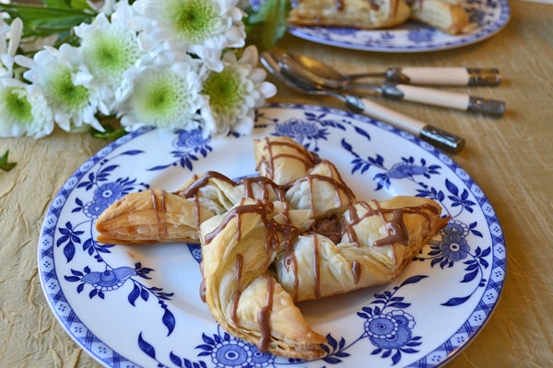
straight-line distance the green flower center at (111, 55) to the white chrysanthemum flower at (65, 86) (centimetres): 3
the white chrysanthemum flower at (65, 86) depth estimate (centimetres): 53
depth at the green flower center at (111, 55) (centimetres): 52
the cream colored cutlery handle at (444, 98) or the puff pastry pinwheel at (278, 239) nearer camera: puff pastry pinwheel
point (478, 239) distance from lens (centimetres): 45
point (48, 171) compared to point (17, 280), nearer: point (17, 280)
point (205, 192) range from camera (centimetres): 47
